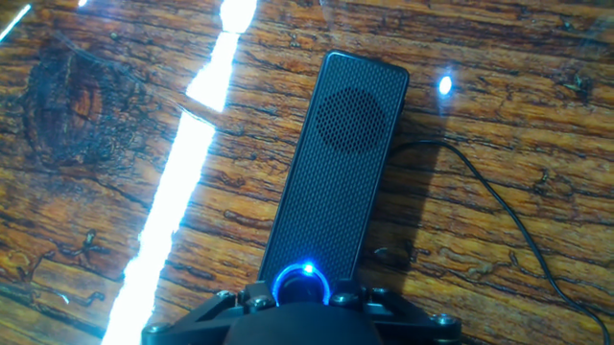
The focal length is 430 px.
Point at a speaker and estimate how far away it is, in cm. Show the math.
Location: (320, 223)
Endpoints: (306, 273), (369, 60)
Span in the image = √((369 − 306)² + (273 − 60)²) = 222 px
Real span ≈ 14.2 cm
Depth = focal length × real span ÷ span in the image = 430 × 14.2 ÷ 222 = 27.5 cm
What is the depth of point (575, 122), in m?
0.32
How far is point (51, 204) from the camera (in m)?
0.37
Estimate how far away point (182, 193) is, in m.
0.35
